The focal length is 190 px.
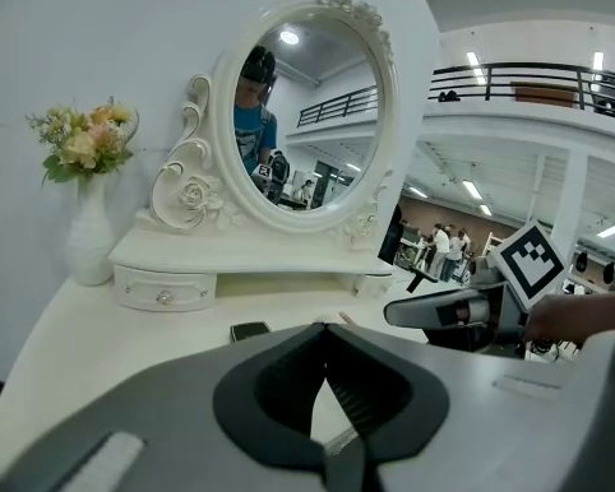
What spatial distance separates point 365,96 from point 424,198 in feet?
16.160

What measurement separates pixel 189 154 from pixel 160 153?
0.072 meters

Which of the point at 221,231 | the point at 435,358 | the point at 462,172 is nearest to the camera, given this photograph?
the point at 435,358

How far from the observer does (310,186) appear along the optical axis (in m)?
0.520

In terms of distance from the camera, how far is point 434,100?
225.5cm

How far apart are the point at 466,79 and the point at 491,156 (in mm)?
1292

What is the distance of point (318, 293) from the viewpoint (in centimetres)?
52.5

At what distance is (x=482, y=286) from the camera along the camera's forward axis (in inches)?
5.71

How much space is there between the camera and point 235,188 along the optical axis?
15.42 inches

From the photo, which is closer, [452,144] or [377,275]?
[377,275]

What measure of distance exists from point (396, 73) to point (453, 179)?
4.228m

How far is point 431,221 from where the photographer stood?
4.370 metres

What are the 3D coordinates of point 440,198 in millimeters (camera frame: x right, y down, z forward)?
(3459, -1221, 4248)

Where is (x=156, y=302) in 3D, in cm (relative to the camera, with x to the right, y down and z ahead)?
(-25.0, 9.6, 27.3)

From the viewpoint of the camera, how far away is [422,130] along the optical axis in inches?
89.05

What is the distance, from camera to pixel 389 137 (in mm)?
544

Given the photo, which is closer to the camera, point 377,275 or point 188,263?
point 188,263

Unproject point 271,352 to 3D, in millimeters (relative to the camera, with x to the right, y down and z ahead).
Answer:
(-16, 46, 78)

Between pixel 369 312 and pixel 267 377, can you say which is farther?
pixel 369 312

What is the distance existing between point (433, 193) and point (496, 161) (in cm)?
198.5

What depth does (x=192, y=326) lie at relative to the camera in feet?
0.949

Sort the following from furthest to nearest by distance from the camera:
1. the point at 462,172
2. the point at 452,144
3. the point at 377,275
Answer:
the point at 462,172
the point at 452,144
the point at 377,275

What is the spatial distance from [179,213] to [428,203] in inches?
214.63
